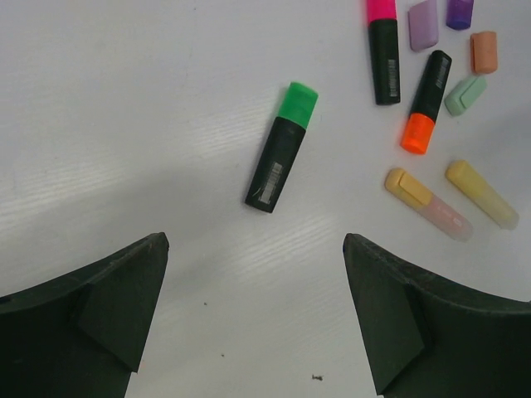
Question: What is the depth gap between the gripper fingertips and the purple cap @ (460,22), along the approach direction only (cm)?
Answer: 26.2cm

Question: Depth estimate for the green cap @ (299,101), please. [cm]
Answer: 25.5cm

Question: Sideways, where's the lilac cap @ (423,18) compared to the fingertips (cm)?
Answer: 15.1cm right

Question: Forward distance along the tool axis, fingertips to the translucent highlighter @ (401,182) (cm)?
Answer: 11.8cm

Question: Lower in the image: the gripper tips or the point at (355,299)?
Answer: the point at (355,299)

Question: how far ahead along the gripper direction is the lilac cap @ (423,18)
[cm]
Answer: 24.0cm

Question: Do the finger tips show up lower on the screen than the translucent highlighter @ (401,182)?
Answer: yes

